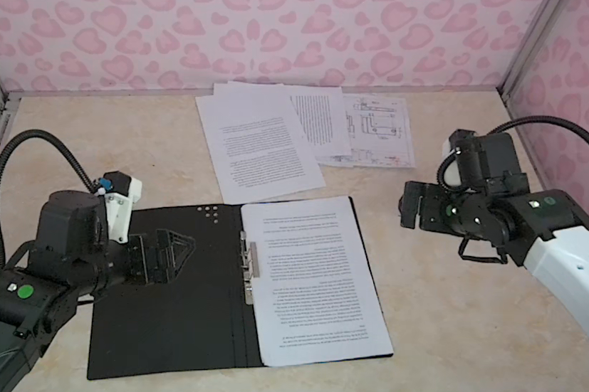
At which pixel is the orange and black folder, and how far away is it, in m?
(209, 326), 0.884 m
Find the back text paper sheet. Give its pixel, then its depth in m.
(321, 110), 1.189 m
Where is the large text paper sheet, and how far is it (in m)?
(260, 149), 1.121 m
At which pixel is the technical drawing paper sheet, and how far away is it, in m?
(380, 135), 1.156 m
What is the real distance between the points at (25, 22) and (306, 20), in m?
0.589
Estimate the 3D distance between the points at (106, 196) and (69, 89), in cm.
65.4
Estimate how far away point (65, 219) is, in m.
0.569
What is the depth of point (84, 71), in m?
1.224
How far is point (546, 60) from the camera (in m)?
1.130
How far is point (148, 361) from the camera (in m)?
0.853
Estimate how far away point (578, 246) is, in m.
0.517
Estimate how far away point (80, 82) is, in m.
1.250
